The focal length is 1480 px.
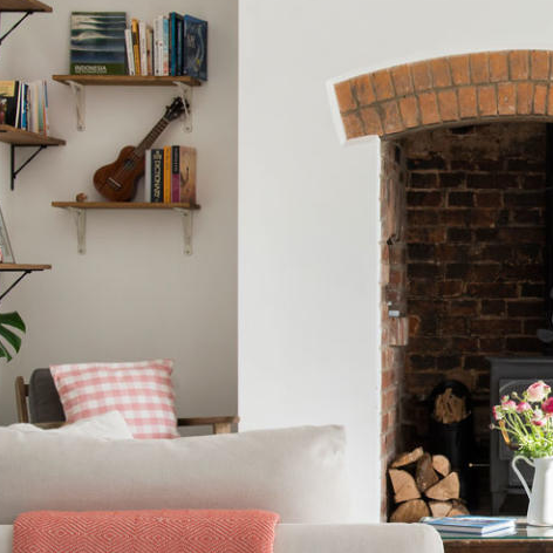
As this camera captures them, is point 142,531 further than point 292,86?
No

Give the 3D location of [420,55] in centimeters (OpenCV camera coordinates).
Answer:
(56, -87, 593)

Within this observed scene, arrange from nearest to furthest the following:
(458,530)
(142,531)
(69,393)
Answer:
(142,531) < (458,530) < (69,393)

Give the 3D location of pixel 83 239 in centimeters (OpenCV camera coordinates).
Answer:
(-86, -16, 659)

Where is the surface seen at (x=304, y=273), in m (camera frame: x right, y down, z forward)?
(0.11, -0.01, 5.98)

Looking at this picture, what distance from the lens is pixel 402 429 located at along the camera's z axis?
6.72 m

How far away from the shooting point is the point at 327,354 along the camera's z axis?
5.96 metres

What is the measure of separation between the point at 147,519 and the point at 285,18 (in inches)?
147

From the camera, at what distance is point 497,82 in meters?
5.93

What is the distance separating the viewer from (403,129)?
599 cm

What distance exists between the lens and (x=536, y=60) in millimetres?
5923

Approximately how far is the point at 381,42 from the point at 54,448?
3.58 meters

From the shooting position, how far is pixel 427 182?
6.90 metres

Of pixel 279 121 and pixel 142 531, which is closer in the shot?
pixel 142 531

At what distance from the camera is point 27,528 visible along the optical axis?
8.31 feet

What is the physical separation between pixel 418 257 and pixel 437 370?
0.53m

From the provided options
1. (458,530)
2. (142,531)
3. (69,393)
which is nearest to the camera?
(142,531)

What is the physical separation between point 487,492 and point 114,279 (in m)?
1.93

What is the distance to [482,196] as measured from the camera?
22.6ft

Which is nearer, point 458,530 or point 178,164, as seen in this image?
point 458,530

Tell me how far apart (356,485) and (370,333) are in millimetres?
619

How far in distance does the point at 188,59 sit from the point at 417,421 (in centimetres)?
195

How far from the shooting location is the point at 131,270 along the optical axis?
21.6ft
